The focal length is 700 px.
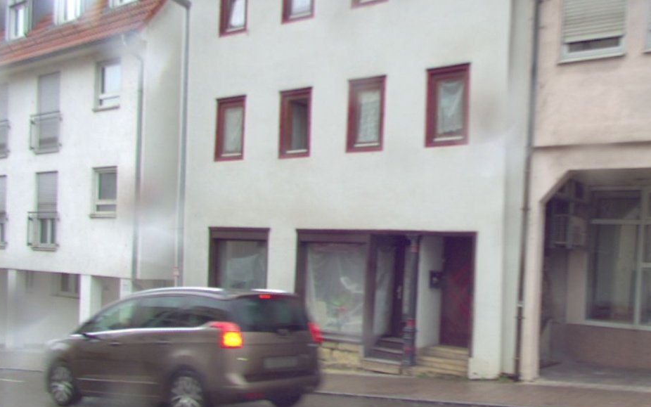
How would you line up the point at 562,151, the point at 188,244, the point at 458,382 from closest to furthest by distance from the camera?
the point at 562,151
the point at 458,382
the point at 188,244

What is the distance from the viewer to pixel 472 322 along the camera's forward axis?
1287 cm

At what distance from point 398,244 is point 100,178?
9725 mm

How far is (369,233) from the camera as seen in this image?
43.7 ft

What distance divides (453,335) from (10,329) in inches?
746

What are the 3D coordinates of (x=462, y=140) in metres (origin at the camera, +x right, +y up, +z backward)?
(2.43, 1.08, -12.33)

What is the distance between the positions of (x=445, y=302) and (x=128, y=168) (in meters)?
9.50

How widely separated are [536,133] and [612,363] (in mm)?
4448

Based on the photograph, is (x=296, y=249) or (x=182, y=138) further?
(x=182, y=138)

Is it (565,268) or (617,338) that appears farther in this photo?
(565,268)

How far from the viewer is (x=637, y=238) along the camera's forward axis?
12.6 m

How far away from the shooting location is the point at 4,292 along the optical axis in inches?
1052

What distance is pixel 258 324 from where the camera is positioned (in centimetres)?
790

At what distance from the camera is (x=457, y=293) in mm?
13151

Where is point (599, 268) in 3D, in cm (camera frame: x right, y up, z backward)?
(540, -122, -1323)

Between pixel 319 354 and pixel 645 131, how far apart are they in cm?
591

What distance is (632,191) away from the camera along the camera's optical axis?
501 inches

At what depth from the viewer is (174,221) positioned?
19.0 m

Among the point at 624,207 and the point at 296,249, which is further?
the point at 296,249

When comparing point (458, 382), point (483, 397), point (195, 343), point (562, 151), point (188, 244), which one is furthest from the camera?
point (188, 244)

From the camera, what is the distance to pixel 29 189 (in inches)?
883

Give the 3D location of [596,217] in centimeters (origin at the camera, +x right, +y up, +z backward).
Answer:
(515, -23, -1285)

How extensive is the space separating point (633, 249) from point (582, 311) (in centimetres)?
148
